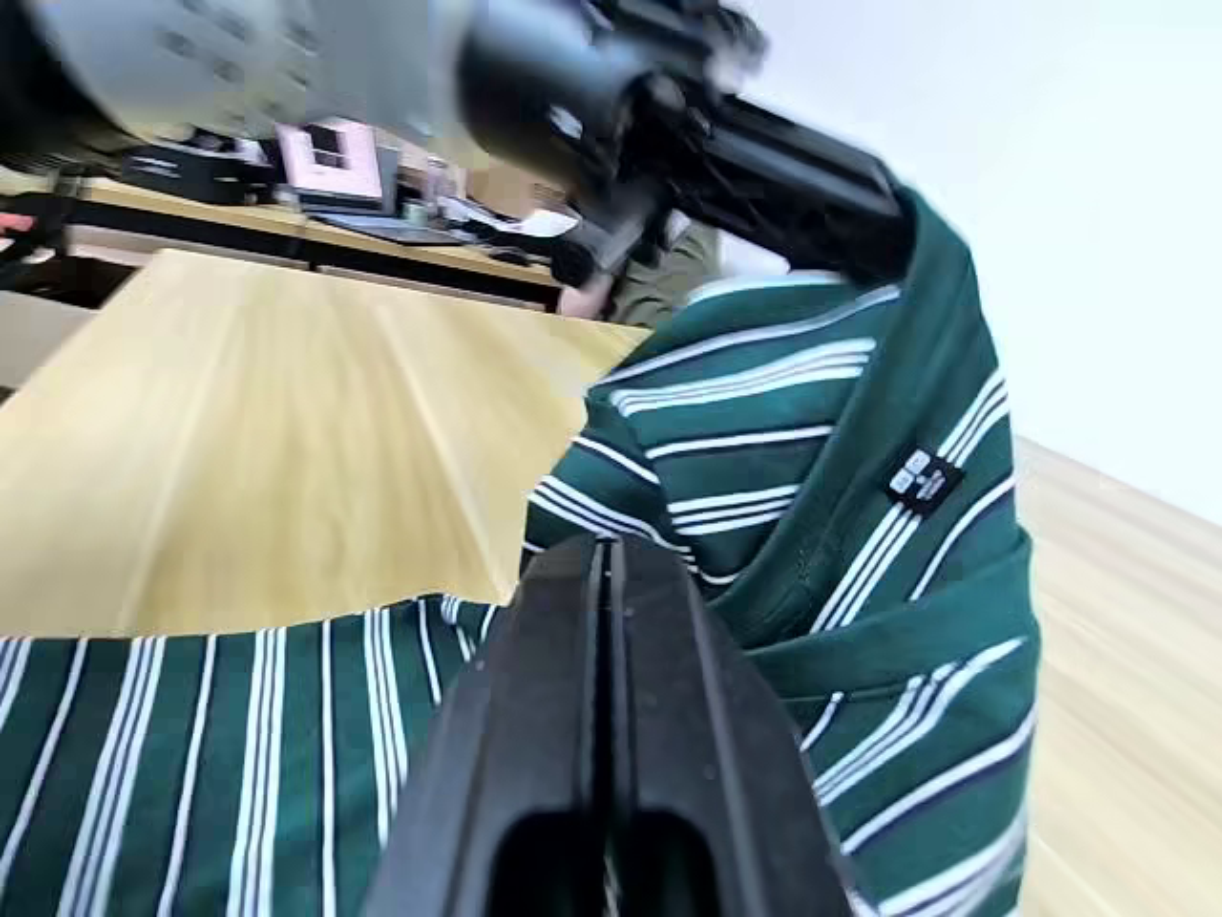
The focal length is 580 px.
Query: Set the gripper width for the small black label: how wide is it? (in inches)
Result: 0.5 inches
